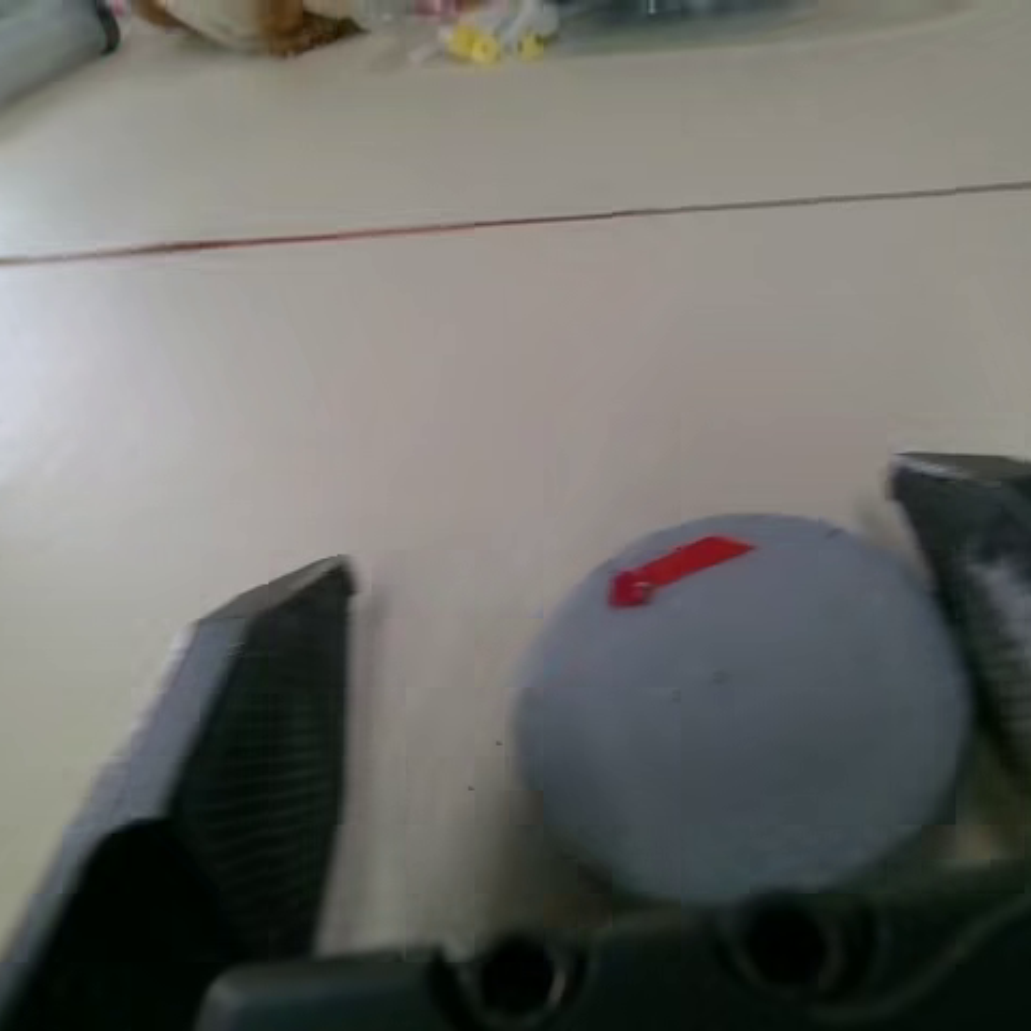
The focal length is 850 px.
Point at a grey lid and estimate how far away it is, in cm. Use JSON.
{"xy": [737, 735], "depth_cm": 7.9}
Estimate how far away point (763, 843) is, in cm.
7.3
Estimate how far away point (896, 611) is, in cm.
8.3
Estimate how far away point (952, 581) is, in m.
0.086
